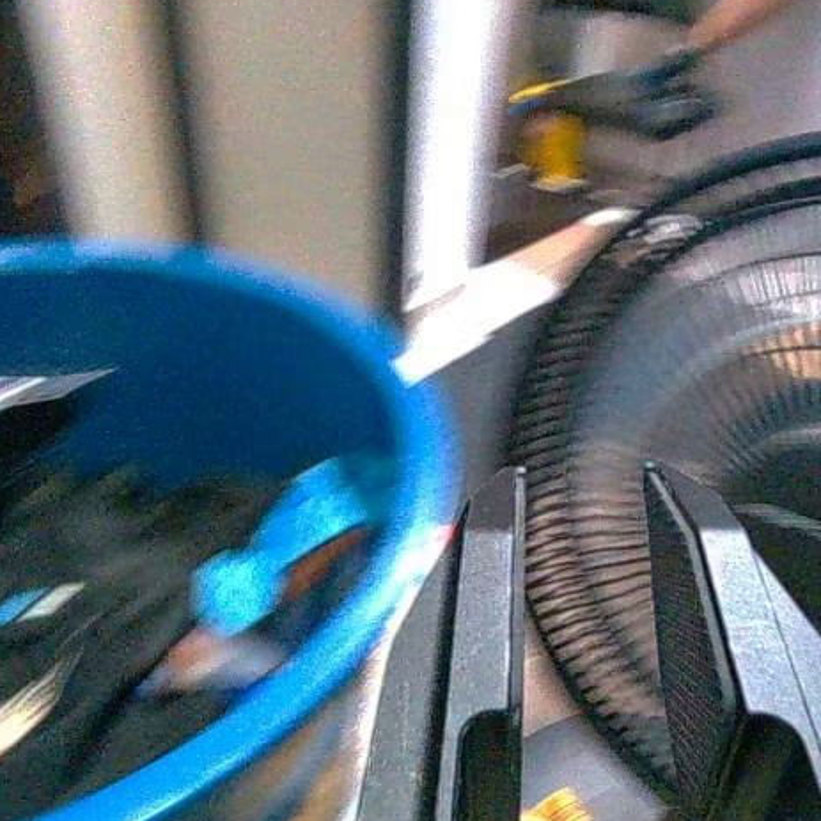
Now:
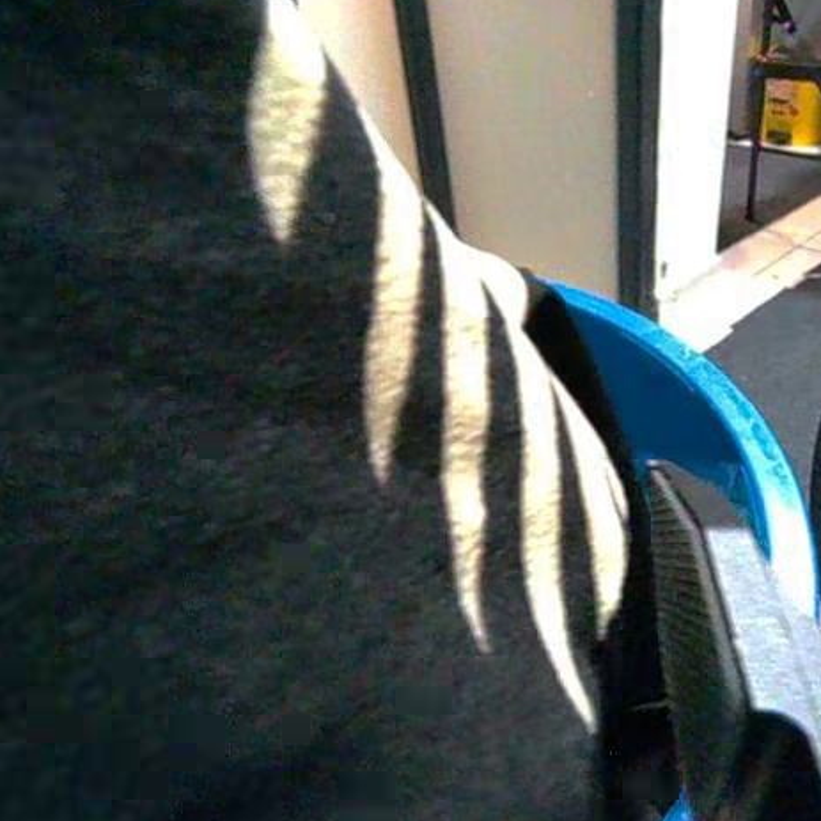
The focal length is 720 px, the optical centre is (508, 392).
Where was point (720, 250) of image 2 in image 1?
[476, 267]
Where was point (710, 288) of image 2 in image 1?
[462, 301]
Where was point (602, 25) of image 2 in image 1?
[369, 35]
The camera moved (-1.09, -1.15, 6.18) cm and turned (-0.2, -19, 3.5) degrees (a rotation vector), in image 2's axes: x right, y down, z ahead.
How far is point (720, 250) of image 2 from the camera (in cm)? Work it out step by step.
In image 1: (476, 267)
Lens distortion: small
With the camera's turn undone = (476, 267) rotated by (0.2, 19, -3.5) degrees = (712, 254)
Parallax in x = 712 - 720 = -8 px, too small to triangulate
Depth ~ 151.3 cm
